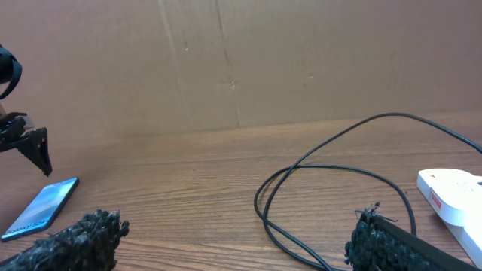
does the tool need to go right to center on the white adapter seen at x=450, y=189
Yep.

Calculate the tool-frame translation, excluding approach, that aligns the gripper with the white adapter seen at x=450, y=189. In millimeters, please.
240 millimeters right and 100 millimeters down.

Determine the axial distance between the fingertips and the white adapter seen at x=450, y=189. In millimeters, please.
Roughly 155 millimeters.

